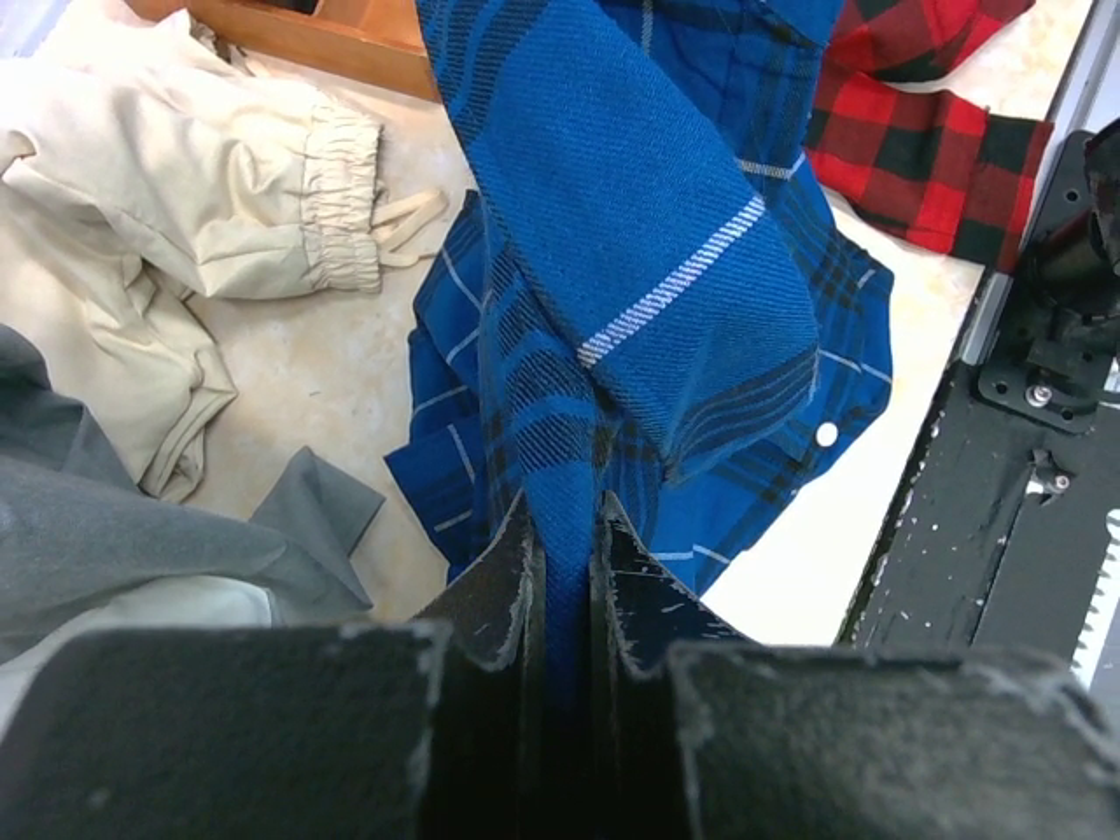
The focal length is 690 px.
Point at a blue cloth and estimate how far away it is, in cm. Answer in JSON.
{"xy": [648, 310], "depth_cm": 11.6}
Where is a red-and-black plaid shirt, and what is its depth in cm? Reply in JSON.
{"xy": [938, 170], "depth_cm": 44.2}
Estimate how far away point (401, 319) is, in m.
0.459
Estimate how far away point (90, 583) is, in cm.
21.0
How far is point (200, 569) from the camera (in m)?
0.254
